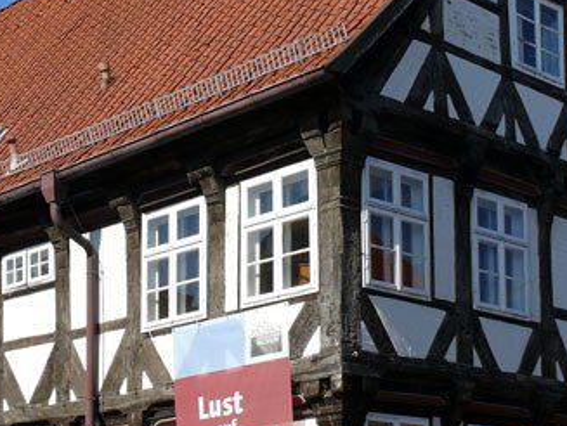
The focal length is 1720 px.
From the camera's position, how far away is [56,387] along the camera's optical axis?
20.3 m

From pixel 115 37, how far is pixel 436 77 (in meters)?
6.40

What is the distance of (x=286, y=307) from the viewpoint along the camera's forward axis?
17.6 meters

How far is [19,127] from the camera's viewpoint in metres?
22.8

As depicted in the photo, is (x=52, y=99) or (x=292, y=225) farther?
(x=52, y=99)

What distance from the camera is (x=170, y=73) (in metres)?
20.4

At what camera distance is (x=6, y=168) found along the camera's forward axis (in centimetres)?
2164

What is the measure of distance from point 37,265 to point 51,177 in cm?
159

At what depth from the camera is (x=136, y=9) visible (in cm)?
2400

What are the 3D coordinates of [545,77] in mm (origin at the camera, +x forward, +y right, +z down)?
(20501, 3099, -1615)

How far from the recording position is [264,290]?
17.9m

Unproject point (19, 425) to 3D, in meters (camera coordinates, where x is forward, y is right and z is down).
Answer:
(20.78, -3.20, 2.58)

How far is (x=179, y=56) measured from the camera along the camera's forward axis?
818 inches

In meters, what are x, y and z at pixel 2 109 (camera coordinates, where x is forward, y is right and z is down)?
(24.38, -4.02, -1.48)

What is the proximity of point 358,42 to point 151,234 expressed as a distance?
12.3ft

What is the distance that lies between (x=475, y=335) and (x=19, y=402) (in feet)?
19.1

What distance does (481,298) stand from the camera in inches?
746

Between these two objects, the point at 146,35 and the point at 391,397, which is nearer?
the point at 391,397

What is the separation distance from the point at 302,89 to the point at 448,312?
3.01m

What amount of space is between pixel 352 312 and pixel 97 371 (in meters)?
3.97
